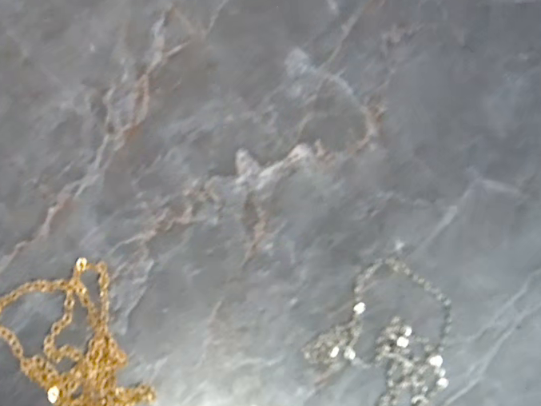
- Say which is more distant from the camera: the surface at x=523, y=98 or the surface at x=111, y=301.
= surface at x=523, y=98
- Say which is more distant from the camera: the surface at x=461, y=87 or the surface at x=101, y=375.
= surface at x=461, y=87
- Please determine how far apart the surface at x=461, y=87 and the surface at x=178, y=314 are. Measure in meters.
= 0.086
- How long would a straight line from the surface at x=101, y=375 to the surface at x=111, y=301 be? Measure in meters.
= 0.015
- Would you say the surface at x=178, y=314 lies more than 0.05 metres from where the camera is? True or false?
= True.
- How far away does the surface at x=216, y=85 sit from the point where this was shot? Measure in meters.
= 0.126
